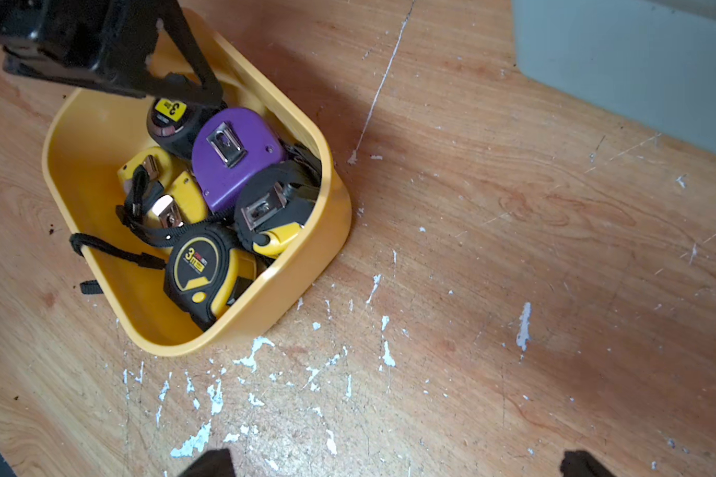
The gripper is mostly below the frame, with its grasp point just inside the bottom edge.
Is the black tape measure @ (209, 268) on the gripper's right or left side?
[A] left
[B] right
A
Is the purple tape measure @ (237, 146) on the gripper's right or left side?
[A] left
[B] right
A
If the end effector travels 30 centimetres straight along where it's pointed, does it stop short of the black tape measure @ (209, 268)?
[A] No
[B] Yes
A
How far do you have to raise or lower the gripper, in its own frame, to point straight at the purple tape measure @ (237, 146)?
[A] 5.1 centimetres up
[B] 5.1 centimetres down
A
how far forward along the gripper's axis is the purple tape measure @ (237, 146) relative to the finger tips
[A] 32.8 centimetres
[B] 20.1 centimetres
B
